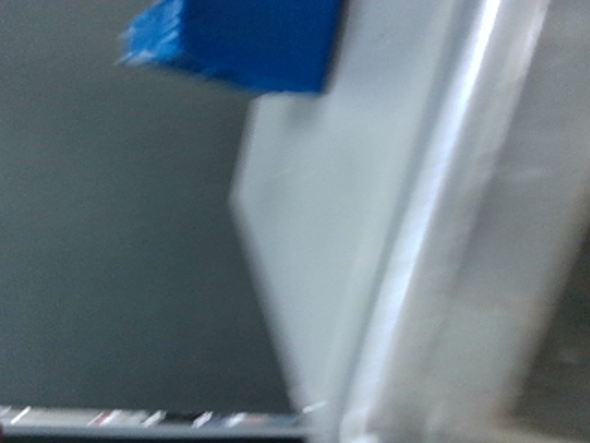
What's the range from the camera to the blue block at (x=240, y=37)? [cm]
12.4cm.
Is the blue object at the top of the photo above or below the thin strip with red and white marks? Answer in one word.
Above
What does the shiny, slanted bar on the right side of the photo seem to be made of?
It seems to be made of metal.
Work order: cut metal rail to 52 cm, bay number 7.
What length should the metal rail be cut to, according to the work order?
52 cm
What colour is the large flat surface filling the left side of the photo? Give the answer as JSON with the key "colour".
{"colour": "dark grey"}
